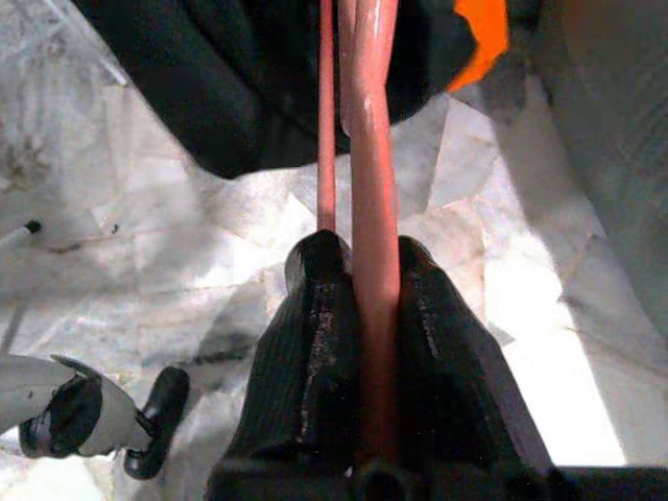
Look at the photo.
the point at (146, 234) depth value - 0.873 m
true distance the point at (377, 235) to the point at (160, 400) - 0.758 m
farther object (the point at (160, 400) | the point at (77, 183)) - The point at (77, 183)
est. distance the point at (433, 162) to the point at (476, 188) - 0.101 m
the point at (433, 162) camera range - 0.870 m
